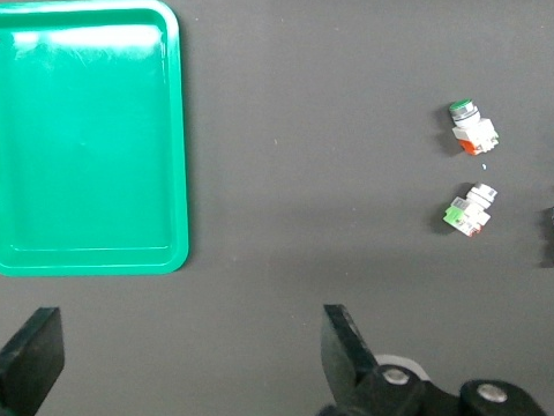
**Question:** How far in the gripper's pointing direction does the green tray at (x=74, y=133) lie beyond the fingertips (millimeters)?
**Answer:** Approx. 407mm.

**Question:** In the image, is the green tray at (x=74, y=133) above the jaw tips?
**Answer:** Yes.

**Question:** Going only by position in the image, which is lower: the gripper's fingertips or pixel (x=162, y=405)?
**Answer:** In the image, pixel (x=162, y=405) appears lower than the gripper's fingertips.

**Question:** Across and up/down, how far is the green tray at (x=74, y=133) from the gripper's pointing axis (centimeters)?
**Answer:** It's 17.6cm to the left and 6.9cm up in the gripper's frame.

